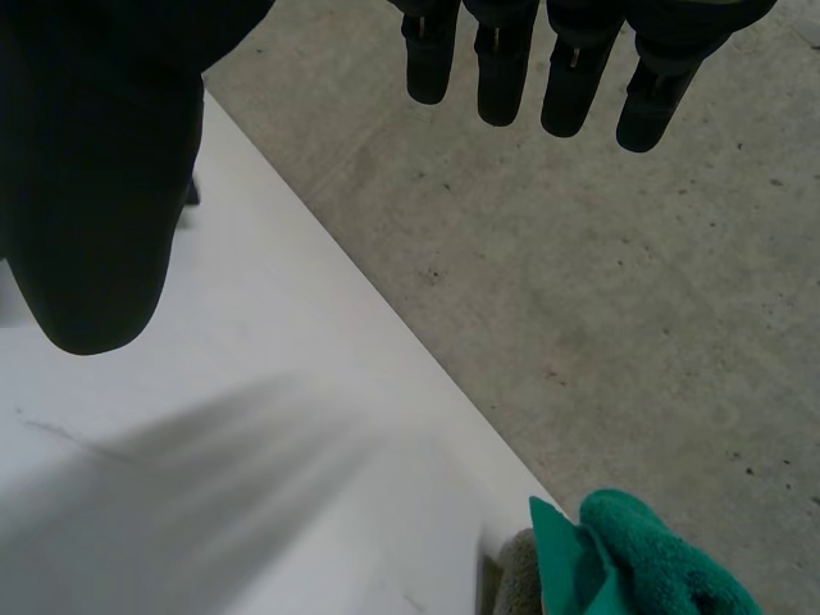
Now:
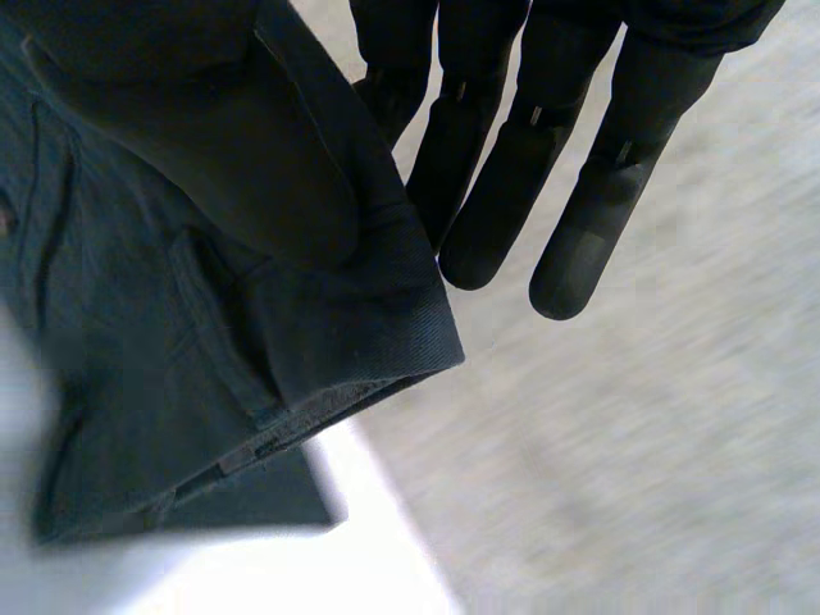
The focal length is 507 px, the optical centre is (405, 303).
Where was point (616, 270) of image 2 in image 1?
[583, 143]
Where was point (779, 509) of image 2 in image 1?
[730, 306]
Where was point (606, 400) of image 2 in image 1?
[588, 249]
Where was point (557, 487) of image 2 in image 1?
[559, 323]
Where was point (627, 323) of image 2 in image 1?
[596, 184]
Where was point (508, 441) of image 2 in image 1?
[515, 295]
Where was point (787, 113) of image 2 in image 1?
out of view
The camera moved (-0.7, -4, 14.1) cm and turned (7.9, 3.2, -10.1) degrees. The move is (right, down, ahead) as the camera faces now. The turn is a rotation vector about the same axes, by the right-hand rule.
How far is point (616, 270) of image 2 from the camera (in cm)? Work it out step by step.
Match in image 1: (583, 143)
Lens distortion: small
With the camera's turn undone = (583, 143) rotated by (-7.9, -3.2, 10.1) degrees = (565, 248)
Disparity in x = 565 - 616 = -51 px
Pixels from centre = 565 - 405 = 160 px
Depth = (focal length * move right - pixels from centre * move ahead) / disparity = (507 * (-0.7) - 160 * 14.1) / (-51) = (-354.9 - 2256) / (-51) = -2610.9 / (-51) = 51.2 cm
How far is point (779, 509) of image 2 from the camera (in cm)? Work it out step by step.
Match in image 1: (730, 306)
Lens distortion: small
With the camera's turn undone = (730, 306) rotated by (-7.9, -3.2, 10.1) degrees = (685, 429)
Disparity in x = 685 - 779 = -94 px
Pixels from centre = 685 - 405 = 280 px
Depth = (focal length * move right - pixels from centre * move ahead) / disparity = (507 * (-0.7) - 280 * 14.1) / (-94) = (-354.9 - 3948) / (-94) = -4302.9 / (-94) = 45.8 cm
